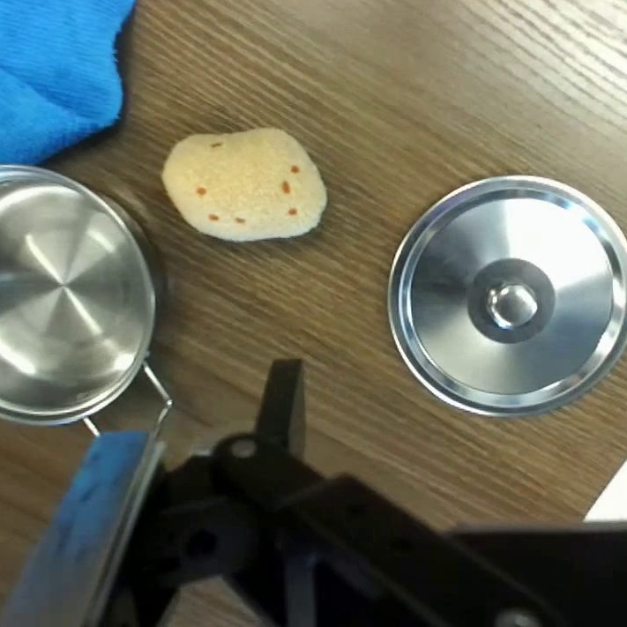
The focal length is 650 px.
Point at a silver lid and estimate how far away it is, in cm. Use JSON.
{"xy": [457, 345], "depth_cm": 27.1}
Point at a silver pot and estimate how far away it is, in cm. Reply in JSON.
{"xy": [21, 319], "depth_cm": 26.7}
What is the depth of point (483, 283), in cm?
26.6
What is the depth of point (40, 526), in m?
0.304
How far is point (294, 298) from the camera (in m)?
0.270
